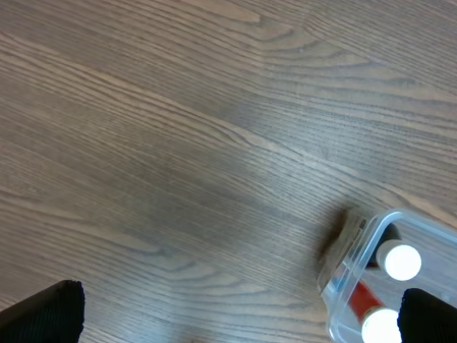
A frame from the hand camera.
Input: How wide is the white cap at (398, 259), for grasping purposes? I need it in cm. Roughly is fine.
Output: 3 cm.
